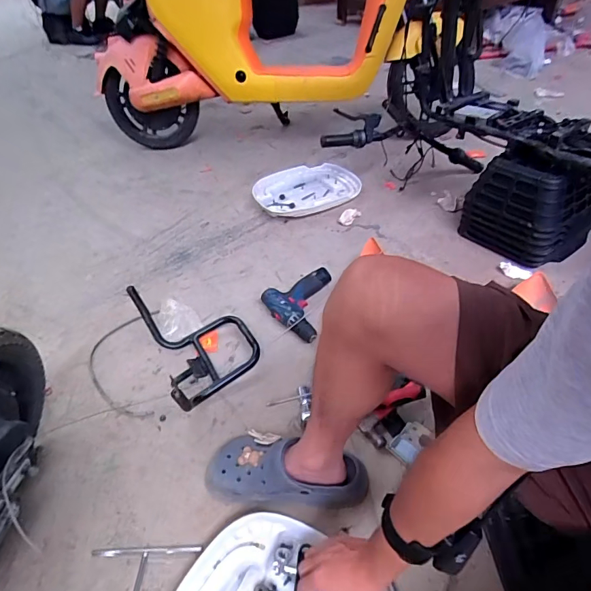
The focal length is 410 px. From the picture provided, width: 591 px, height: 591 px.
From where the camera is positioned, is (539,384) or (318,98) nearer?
(539,384)

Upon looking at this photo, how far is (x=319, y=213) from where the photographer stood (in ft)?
4.400

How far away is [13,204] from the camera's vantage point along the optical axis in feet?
4.864

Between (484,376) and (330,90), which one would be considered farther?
(330,90)

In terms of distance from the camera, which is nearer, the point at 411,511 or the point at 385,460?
the point at 411,511

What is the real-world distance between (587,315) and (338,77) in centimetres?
167.2

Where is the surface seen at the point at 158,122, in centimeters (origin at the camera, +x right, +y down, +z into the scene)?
(-57.2, -72.2, 172.9)

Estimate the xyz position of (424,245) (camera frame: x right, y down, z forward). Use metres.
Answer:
(0.376, -0.145, 1.192)

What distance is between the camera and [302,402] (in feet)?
2.656

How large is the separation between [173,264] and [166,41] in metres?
0.911

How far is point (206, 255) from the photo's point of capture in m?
1.227

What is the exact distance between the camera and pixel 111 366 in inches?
36.90

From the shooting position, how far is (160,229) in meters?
1.350

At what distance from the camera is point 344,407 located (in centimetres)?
54.6

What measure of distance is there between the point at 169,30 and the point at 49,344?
3.856 feet

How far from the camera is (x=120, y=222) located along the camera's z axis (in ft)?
4.563

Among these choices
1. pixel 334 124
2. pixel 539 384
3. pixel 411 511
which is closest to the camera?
pixel 539 384

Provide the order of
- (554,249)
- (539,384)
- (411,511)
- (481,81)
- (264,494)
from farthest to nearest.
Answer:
(481,81) → (554,249) → (264,494) → (411,511) → (539,384)

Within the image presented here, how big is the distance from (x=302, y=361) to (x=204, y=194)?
85.5 cm

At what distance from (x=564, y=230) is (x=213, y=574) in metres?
1.086

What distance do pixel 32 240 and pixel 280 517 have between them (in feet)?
3.893

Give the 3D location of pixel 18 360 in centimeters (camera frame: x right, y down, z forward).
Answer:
(-46.4, 10.8, 68.7)

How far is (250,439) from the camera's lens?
0.728 meters
